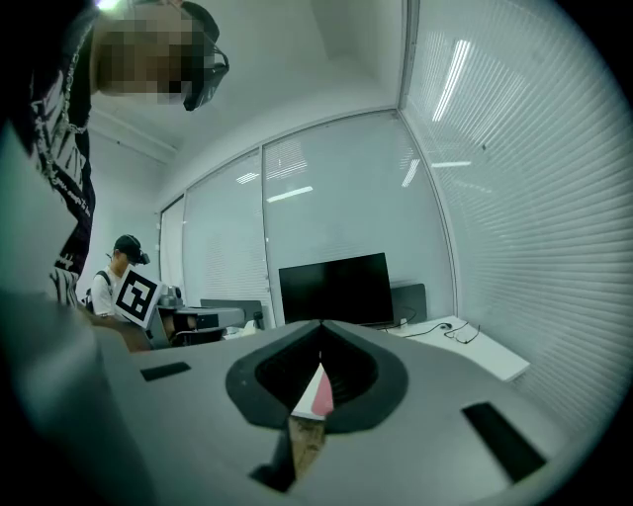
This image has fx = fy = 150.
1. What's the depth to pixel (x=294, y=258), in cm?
106.0 cm
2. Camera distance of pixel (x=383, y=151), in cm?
93.9 cm
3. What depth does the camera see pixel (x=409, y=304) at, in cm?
79.5 cm
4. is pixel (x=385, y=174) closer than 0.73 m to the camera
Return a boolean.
False
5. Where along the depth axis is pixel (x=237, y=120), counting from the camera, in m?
1.375 m
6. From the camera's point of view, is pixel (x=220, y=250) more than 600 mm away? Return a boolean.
True
